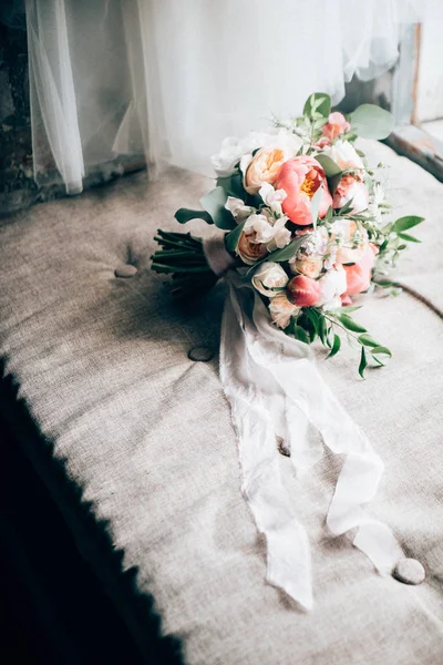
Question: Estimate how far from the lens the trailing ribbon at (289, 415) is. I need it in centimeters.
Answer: Maybe 115.0 centimetres.

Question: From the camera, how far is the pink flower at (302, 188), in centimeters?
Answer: I'd estimate 117.9 centimetres.

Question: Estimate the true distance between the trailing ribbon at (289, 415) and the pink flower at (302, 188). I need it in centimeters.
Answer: ~27.5 centimetres

